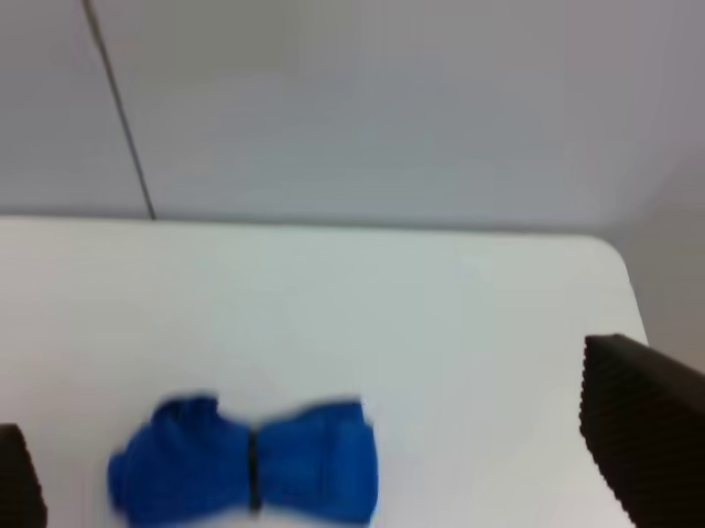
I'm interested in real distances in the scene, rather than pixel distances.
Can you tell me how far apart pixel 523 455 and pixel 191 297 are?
246mm

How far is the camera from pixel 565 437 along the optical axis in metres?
0.430

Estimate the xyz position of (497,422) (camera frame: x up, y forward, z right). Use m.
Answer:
(-0.101, 0.431, 0.095)

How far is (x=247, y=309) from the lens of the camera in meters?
0.466

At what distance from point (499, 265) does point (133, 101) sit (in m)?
0.288

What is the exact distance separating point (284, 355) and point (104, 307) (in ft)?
0.422

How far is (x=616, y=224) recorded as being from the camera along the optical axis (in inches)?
21.72

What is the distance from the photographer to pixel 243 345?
1.473 feet

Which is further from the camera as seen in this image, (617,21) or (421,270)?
(421,270)

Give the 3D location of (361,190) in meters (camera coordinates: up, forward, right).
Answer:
(0.058, 0.497, 0.009)

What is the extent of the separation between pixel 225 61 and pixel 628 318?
1.109 feet

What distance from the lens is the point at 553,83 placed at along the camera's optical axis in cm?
41.3

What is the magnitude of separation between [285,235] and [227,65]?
157 millimetres

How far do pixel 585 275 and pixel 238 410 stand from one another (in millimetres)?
283

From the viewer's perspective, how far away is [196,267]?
0.483 m

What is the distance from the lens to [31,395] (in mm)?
415

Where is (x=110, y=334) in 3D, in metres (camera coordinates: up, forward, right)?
(-0.045, 0.445, -0.159)

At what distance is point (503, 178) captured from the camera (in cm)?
49.3

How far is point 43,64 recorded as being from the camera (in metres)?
0.379

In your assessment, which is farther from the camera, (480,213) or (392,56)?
(480,213)
